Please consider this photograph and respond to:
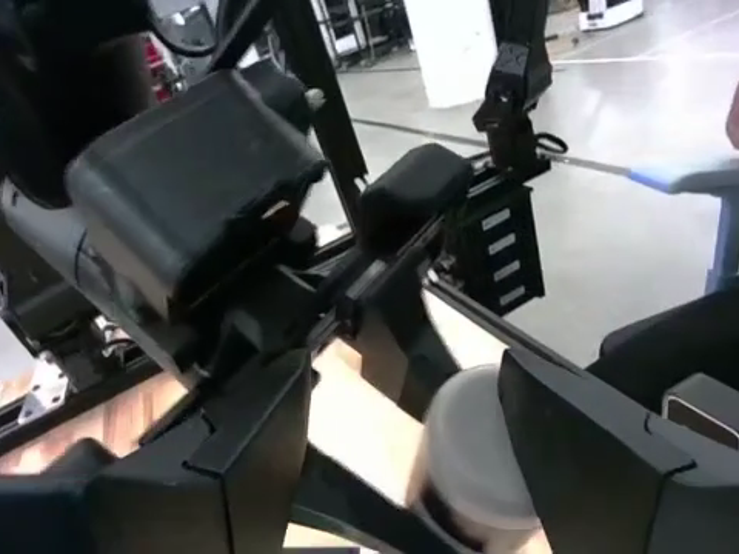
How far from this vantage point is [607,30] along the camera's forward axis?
4.67 meters

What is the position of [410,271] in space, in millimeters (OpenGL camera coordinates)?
(13, 2, -157)

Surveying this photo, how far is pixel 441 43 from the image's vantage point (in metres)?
4.14

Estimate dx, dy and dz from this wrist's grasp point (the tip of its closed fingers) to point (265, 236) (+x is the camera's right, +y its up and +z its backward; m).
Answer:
(-0.037, 0.031, -0.025)

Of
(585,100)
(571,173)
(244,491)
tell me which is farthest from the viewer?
(585,100)

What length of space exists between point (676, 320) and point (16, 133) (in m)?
0.69

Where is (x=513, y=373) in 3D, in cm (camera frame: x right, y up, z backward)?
(2.9, -1.9, -10.0)

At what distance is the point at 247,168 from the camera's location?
109mm

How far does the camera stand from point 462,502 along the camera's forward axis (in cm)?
10.0

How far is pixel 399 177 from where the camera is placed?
17.3cm

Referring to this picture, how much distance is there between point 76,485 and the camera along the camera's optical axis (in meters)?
0.04

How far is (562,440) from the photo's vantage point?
0.265 feet

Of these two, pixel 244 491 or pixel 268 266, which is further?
pixel 268 266

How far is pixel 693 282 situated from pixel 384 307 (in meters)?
1.78

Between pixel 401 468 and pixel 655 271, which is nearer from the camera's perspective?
pixel 401 468

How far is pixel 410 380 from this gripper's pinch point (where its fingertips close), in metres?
0.05

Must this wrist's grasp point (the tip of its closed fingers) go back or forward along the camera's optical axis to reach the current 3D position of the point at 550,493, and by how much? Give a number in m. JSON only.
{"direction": "back", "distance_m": 0.024}

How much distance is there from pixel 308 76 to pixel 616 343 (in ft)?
1.71

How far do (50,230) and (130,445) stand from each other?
14.44 inches

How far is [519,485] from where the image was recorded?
0.321 ft

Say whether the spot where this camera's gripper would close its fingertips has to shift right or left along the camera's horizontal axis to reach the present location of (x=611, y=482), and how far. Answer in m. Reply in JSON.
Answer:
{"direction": "right", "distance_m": 0.024}

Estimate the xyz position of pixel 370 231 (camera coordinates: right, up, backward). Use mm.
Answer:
(0, 16, -180)

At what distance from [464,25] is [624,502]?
4.52 meters

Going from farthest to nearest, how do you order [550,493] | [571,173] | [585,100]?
[585,100] → [571,173] → [550,493]

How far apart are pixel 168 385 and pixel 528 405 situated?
1.690 feet

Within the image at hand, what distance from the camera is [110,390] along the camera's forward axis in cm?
54.6
